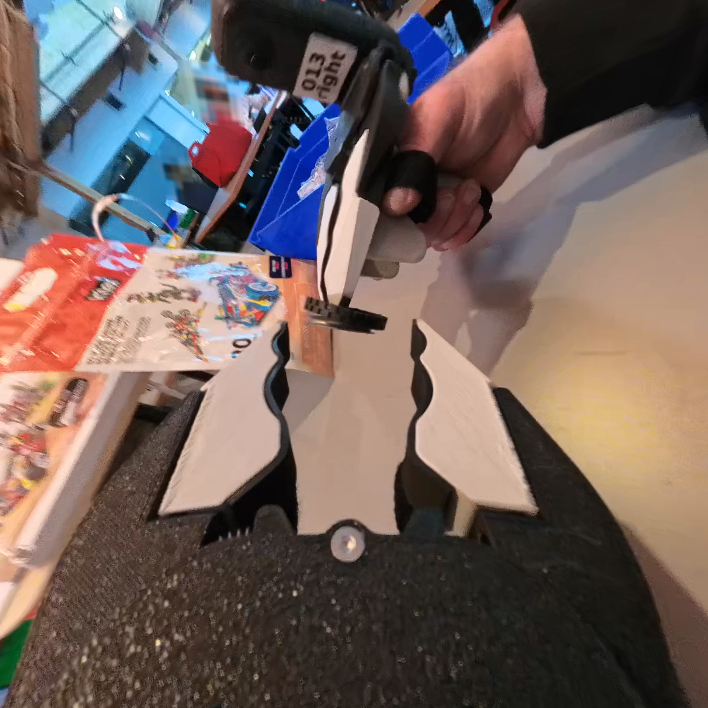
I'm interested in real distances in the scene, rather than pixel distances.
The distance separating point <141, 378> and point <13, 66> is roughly 615.6 cm.
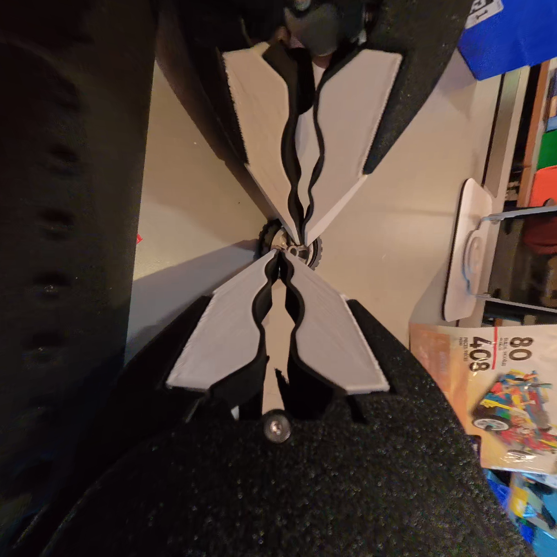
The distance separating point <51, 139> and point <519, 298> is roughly 155.4 cm.
